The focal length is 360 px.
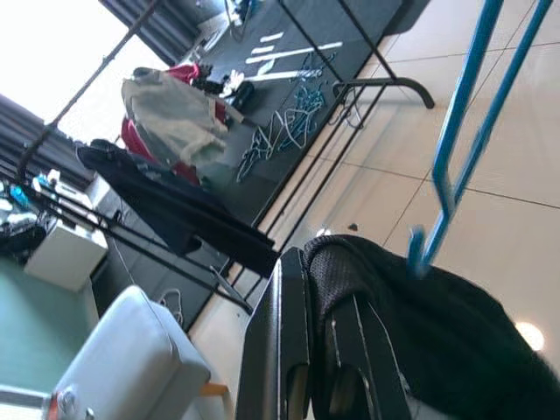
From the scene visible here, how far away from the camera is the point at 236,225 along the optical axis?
1009 mm

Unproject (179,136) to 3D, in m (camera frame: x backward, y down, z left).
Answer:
(-0.862, -0.175, 0.248)

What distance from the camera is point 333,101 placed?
1.64 meters

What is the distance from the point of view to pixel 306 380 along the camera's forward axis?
6.1 cm

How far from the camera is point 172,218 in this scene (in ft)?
2.96

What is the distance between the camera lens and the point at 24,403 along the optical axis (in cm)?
115.4

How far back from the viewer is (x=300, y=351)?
6.2cm

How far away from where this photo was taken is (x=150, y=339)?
1.02 meters

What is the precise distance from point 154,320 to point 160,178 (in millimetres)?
466

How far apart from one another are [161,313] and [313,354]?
125.6 cm

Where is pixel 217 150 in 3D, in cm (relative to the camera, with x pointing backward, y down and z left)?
(-94.7, -15.5, 17.1)

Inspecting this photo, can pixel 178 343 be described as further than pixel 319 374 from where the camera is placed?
Yes

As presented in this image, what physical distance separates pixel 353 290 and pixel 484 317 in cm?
6.2

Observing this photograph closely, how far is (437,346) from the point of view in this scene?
0.11 meters

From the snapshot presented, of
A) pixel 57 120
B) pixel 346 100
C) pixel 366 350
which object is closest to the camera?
pixel 366 350

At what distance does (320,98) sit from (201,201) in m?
1.03

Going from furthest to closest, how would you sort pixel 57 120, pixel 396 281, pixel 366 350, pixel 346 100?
1. pixel 346 100
2. pixel 57 120
3. pixel 396 281
4. pixel 366 350

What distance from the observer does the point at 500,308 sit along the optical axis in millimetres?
112

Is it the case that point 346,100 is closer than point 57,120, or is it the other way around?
point 57,120

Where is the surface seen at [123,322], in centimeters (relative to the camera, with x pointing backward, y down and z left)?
(-115.0, 37.5, 51.5)

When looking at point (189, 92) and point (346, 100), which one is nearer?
point (189, 92)

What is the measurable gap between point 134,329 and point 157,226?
0.41 metres

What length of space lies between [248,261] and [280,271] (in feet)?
3.10
